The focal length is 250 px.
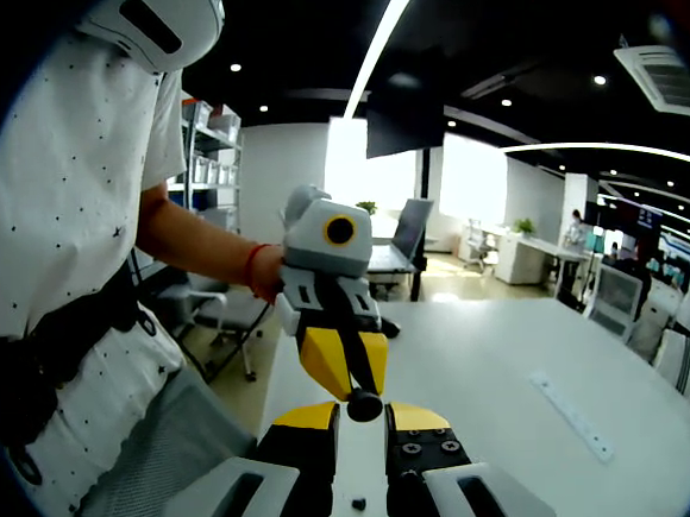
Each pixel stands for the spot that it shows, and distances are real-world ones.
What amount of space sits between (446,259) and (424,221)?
4076 mm

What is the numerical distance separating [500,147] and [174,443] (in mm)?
6021

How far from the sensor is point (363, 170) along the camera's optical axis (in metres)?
4.182

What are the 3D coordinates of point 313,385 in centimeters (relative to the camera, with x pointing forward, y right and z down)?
(43.1, -6.2, 23.9)

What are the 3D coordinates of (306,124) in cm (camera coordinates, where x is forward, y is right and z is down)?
(392.5, -68.3, -235.3)

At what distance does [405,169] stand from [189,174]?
357.3cm

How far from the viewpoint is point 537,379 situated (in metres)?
0.407

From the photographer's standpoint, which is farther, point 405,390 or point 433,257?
point 433,257

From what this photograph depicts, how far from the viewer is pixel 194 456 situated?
19.5 centimetres

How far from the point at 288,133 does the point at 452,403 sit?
449.6 centimetres

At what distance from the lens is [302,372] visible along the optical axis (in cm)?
46.8

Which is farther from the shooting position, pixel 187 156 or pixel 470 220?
pixel 470 220

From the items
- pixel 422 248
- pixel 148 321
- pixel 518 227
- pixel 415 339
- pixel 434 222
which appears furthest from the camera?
pixel 434 222

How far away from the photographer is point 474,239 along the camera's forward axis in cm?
405.0

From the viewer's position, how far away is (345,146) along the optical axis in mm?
4082

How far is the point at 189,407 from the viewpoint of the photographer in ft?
0.758

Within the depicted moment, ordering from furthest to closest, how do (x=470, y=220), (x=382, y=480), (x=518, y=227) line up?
1. (x=470, y=220)
2. (x=518, y=227)
3. (x=382, y=480)

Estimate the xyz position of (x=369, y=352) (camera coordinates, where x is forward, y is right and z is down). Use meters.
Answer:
(0.149, 0.015, 0.059)

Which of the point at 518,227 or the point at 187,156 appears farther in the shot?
the point at 518,227

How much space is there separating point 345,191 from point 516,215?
3776 mm

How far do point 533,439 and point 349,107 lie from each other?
4.212 meters

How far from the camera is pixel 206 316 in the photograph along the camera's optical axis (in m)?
1.301

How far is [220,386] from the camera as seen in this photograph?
49.38 inches
